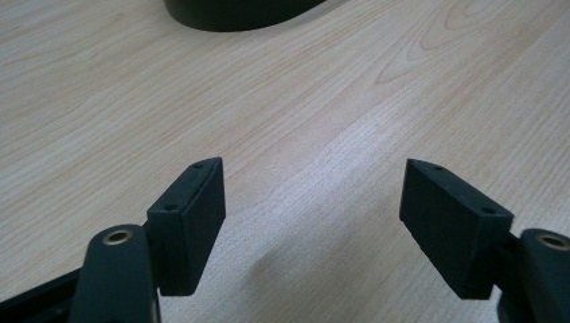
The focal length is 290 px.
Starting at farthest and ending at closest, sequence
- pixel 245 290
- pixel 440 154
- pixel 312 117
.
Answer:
1. pixel 312 117
2. pixel 440 154
3. pixel 245 290

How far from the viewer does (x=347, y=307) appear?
0.11m

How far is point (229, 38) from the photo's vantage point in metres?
0.22

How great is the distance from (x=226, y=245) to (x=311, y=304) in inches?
1.68

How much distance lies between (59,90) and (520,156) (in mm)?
280

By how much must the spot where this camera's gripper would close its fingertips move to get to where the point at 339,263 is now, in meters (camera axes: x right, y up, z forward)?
(0.012, -0.033, 0.004)

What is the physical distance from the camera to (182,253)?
6.9 cm

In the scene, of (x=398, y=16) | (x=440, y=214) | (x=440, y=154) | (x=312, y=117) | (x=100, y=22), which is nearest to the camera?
(x=440, y=214)

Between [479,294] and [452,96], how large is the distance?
126 mm

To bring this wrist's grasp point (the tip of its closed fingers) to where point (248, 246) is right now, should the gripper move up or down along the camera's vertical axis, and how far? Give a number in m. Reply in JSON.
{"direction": "down", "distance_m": 0.029}

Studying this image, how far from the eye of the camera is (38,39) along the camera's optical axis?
24.7 cm

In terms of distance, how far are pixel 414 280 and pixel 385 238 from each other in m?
0.02

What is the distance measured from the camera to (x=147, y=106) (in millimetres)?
183

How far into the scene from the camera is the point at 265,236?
0.13 meters

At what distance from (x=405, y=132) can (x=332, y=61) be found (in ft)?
0.24

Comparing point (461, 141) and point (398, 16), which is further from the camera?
point (398, 16)

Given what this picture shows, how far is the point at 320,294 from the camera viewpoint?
0.365 ft

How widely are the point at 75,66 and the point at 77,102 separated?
44 mm

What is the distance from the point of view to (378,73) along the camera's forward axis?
18.1 centimetres

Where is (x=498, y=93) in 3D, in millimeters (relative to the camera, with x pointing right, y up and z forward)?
(119, 38, 161)

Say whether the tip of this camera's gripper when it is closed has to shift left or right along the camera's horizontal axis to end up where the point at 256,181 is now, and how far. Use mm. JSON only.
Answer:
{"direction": "left", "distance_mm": 24}

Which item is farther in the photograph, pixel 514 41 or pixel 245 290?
pixel 514 41

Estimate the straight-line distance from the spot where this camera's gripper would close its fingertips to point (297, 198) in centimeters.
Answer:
2.5

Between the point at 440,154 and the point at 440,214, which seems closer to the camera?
the point at 440,214

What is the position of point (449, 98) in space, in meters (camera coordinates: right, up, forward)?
(0.092, 0.035, 0.163)

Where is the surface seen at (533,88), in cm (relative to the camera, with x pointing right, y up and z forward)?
(13.8, 4.1, 16.1)

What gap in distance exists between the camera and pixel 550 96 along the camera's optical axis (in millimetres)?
156
